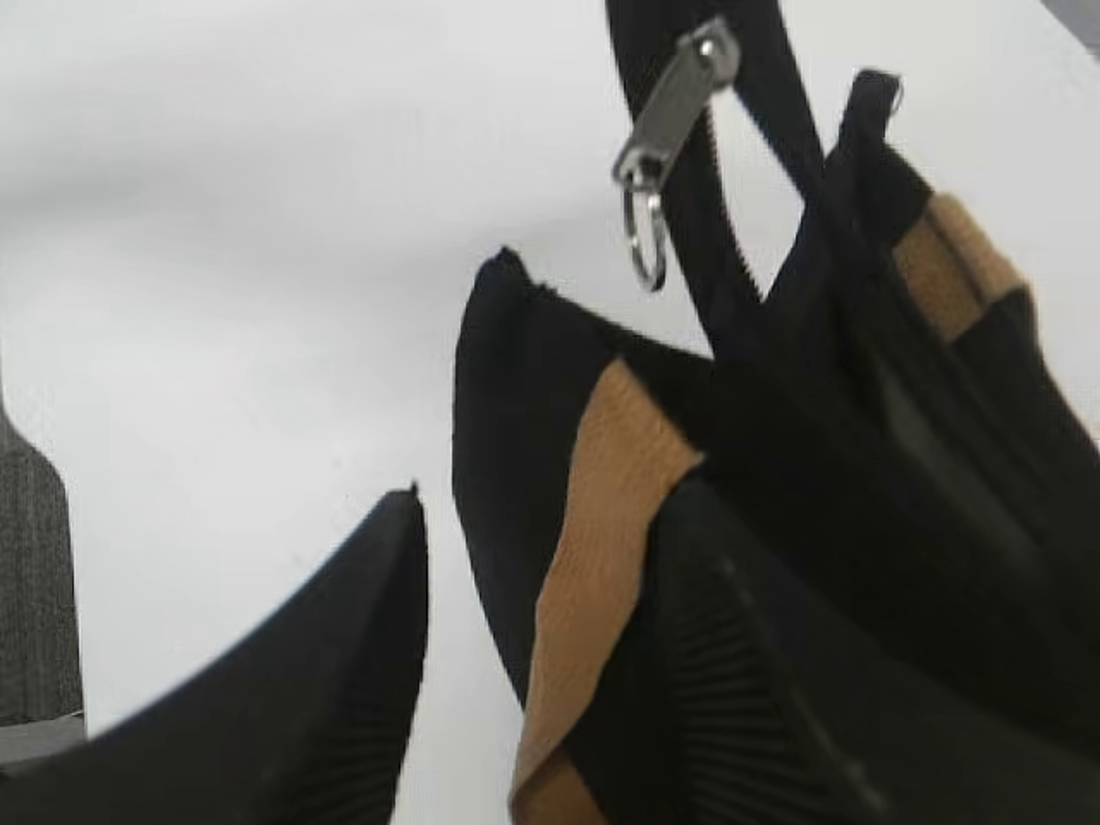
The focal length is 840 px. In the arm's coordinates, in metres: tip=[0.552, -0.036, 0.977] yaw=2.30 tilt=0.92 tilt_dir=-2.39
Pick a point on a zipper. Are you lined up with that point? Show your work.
Zipper: at (674, 107)
Going straight down, the gripper lands at: (553, 717)
Gap right in the picture ≈ 0.023 m
Gap up in the picture ≈ 0.074 m
Picture right, in the arm's axes = (cos(yaw), sin(yaw)) = (cos(2.30), sin(2.30)) = (-0.666, 0.746)
Picture up, in the arm's axes = (-sin(yaw), cos(yaw)) = (-0.746, -0.666)
Move = gap right × picture right + gap up × picture up = 0.023 × (-0.666, 0.746) + 0.074 × (-0.746, -0.666) = (-0.071, -0.032) m
New position = tip + move = (0.552, -0.036) + (-0.071, -0.032) = (0.481, -0.068) m
Length of the move = √((-0.071)² + (-0.032)²) = 0.078 m
Lined up (within 0.02 m)? 0.078 ≥ 0.02, so no
